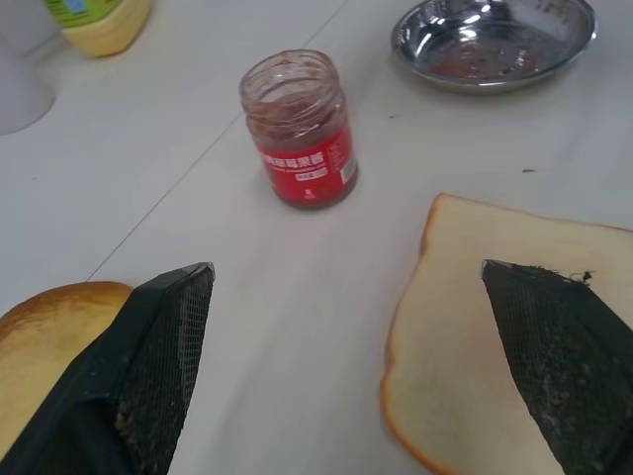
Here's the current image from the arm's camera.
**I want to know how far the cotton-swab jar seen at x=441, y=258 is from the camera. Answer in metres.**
I can't see the cotton-swab jar here.

**Check which of the spot at pixel x=31, y=351 and the spot at pixel x=116, y=267 is farther from the camera.**
the spot at pixel x=116, y=267

**Point to a jar.**
x=302, y=129

